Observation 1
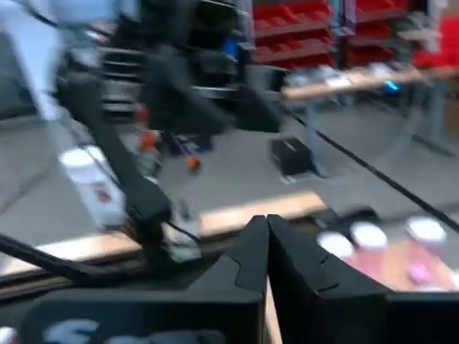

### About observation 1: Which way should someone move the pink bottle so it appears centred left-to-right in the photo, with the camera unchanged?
left

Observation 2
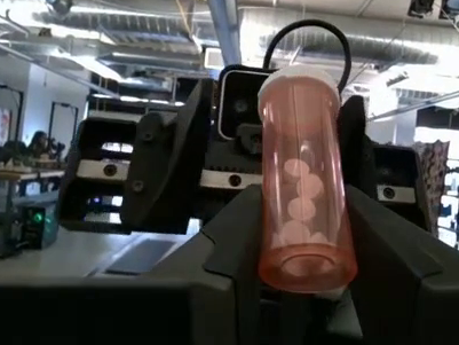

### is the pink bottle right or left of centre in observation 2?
right

